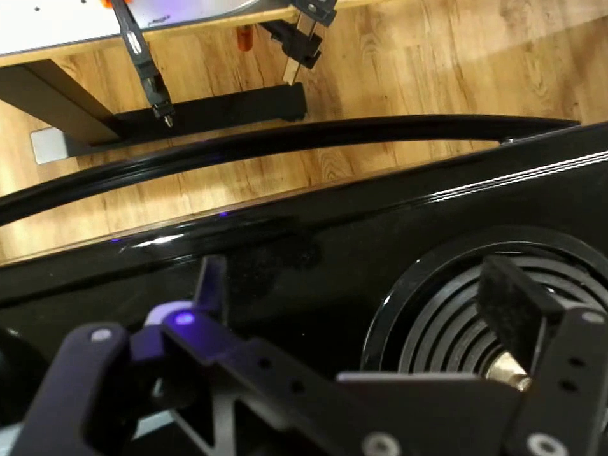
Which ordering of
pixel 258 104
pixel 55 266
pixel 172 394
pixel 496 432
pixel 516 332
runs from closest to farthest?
pixel 496 432, pixel 172 394, pixel 516 332, pixel 55 266, pixel 258 104

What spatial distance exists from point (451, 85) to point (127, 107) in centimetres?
86.2

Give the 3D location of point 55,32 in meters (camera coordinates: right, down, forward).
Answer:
(-0.218, -0.171, 0.396)

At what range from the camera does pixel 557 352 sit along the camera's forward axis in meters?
0.101

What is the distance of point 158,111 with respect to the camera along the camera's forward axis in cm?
50.8

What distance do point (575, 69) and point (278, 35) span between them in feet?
3.896

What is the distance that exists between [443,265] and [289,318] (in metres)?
0.119

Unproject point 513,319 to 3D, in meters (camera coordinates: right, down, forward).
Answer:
(0.062, 0.027, 0.145)

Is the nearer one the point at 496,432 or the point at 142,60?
the point at 496,432

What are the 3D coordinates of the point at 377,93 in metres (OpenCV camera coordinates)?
(0.193, -0.358, 1.265)

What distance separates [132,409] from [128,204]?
1.144 meters

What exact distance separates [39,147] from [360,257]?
1.016 meters

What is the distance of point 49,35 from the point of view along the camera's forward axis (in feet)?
1.295

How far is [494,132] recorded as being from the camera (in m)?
0.435

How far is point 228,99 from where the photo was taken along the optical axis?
1157 millimetres

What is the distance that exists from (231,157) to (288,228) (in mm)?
109

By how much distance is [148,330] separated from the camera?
0.116m

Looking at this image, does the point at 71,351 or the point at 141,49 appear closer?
the point at 71,351

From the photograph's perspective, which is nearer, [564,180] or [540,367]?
[540,367]

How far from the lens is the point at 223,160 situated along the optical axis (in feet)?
1.336

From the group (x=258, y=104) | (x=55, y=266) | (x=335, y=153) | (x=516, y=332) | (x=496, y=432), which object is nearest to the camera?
(x=496, y=432)

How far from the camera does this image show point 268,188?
48.58 inches

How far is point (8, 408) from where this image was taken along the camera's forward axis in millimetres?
306
